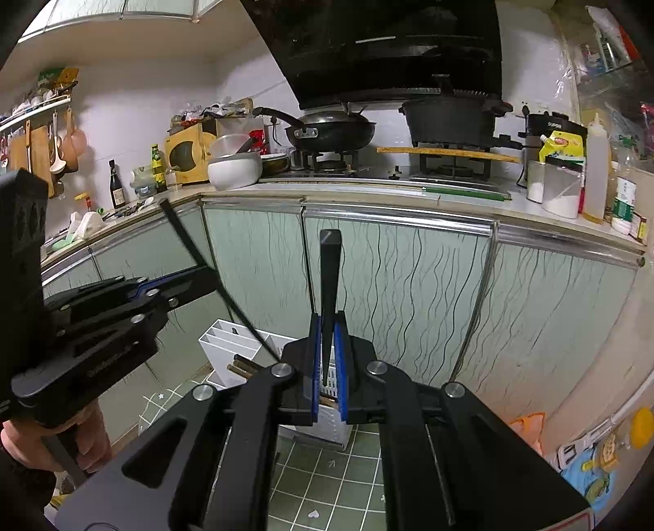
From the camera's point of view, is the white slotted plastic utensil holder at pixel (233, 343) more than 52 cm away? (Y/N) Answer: N.
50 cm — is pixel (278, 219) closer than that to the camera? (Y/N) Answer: N.
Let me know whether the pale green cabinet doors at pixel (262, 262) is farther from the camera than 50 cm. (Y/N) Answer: Y.
